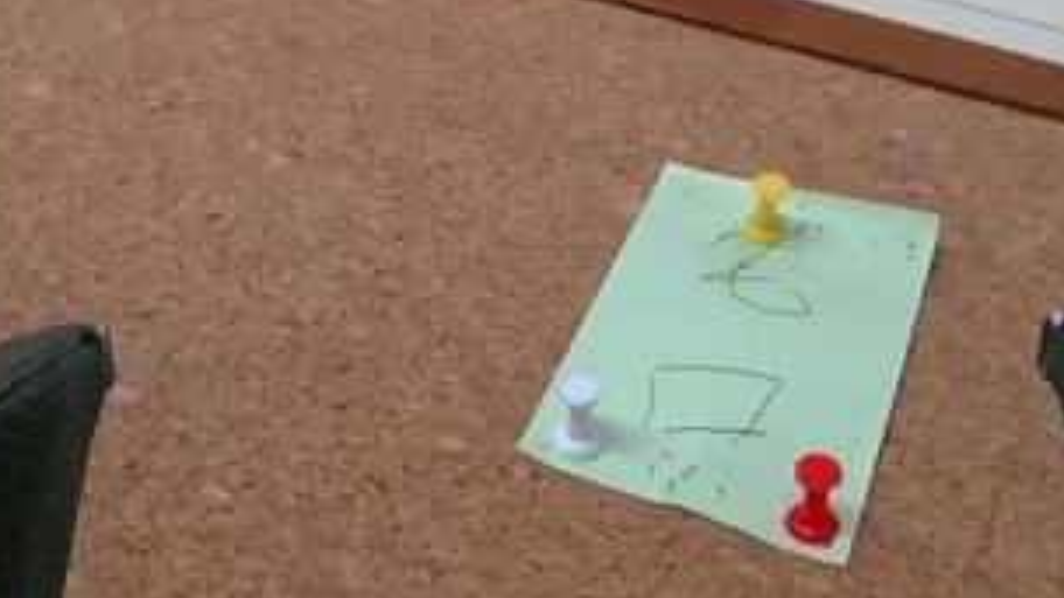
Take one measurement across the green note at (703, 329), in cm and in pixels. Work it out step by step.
True size ≈ 5.0 cm
Edge pixels: (598, 295), (893, 393)
Size in pixels = √((893 - 598)² + (393 - 295)²) = 311 px
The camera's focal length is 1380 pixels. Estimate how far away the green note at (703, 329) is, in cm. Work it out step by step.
Depth = focal length × true size / size in pixels = 1380 × 5.0 / 311 = 22.2 cm
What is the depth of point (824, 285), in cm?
23.5
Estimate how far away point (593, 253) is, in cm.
24.2
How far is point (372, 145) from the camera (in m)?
0.26
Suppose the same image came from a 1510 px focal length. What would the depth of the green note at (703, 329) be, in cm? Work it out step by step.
Depth = focal length × true size / size in pixels = 1510 × 5.0 / 311 = 24.3 cm
